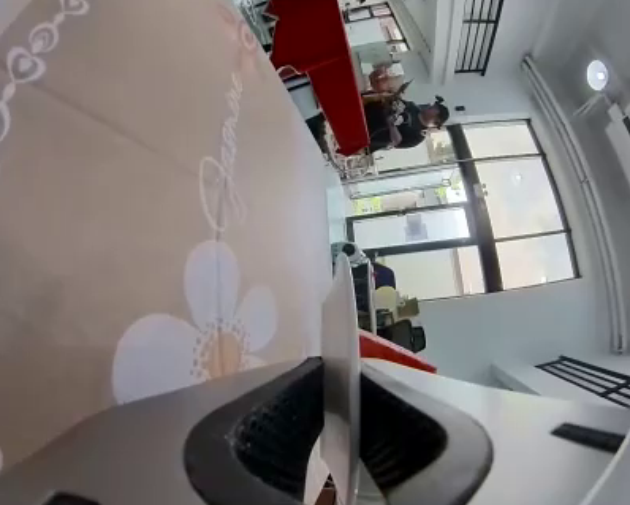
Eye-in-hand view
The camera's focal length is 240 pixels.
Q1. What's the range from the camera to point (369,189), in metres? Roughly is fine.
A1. Point (369,189) sits about 4.4 meters away.

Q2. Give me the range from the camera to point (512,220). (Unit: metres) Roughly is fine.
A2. Estimated at 3.5 meters.

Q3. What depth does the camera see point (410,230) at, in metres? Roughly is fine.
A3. Roughly 4.0 meters.

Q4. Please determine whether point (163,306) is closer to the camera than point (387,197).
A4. yes

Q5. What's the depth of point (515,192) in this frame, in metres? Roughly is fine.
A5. Looks like 3.5 meters.

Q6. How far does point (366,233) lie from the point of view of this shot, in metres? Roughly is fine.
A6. Roughly 4.2 meters.

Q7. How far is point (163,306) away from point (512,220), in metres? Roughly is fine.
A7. roughly 4.9 meters

